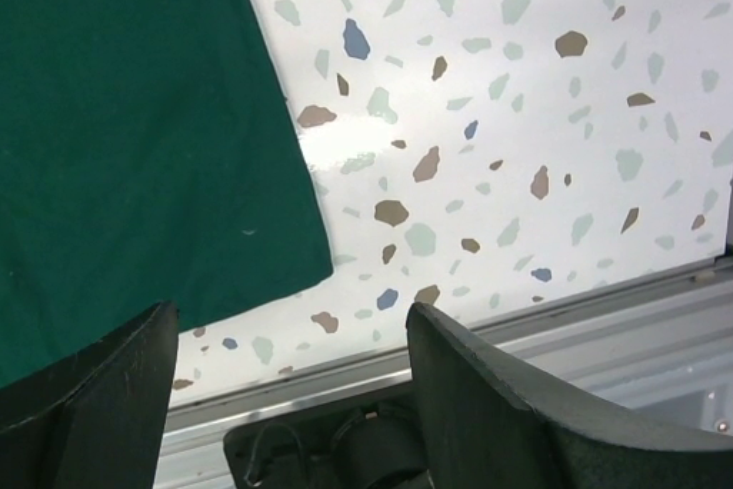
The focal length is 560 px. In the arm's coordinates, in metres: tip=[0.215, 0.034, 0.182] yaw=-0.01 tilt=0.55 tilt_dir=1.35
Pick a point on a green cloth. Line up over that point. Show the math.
Green cloth: pixel (65, 153)
Spot straight below the gripper: (253, 179)
Offset right in the picture ~ -0.098 m
Offset up in the picture ~ 0.017 m
Picture right, in the arm's axes = (cos(yaw), sin(yaw)) = (cos(-0.01), sin(-0.01)) = (1.000, -0.010)
Picture up, in the arm's axes = (-sin(yaw), cos(yaw)) = (0.010, 1.000)
Move = offset right * picture right + offset up * picture up = -0.098 * (1.000, -0.010) + 0.017 * (0.010, 1.000) = (-0.098, 0.018) m
Goal = tip + move = (0.215, 0.034) + (-0.098, 0.018) = (0.117, 0.052) m
Distance to move = sqrt((-0.098)**2 + 0.018**2) = 0.100 m
Already lined up (within 0.02 m)? 0.100 >= 0.02, so no
